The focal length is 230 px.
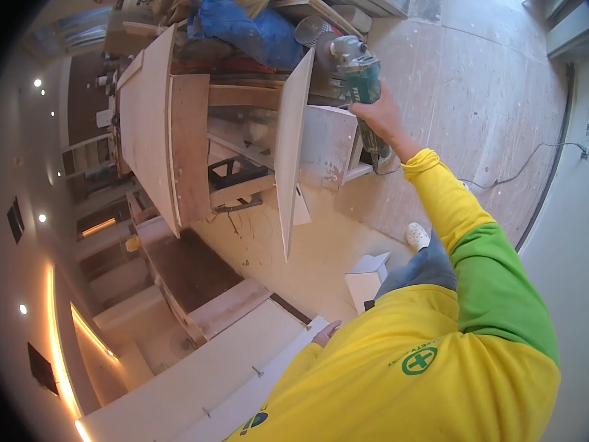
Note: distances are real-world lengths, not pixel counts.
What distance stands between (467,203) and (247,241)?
2260 mm

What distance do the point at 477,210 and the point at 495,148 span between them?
840 millimetres

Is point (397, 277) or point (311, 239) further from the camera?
point (311, 239)

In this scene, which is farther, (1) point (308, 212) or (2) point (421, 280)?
(1) point (308, 212)

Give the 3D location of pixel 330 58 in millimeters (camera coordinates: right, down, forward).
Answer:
(61, -317, 358)

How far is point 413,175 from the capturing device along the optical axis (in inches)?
13.53

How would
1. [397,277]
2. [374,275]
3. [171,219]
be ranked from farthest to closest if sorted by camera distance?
[171,219]
[374,275]
[397,277]

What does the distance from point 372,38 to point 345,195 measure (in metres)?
0.977

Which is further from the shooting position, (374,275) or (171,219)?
(171,219)

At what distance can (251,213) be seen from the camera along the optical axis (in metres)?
2.131

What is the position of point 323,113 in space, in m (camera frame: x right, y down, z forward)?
(0.085, -0.333, 0.651)

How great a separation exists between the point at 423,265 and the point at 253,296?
85.12 inches

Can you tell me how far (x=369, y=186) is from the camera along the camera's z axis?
1249mm

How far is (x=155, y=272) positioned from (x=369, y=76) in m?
3.452

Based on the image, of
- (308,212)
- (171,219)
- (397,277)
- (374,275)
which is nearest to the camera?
(397,277)

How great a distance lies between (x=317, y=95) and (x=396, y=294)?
49.86 inches

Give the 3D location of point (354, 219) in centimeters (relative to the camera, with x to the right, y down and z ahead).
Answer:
(37.9, -0.9, 141.0)

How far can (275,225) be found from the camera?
1.922 metres

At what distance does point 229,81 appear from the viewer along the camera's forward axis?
1775mm

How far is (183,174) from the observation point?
110.7cm

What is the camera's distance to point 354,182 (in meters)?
1.298

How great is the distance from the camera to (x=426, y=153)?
1.062 feet

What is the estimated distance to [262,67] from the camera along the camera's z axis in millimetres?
1230
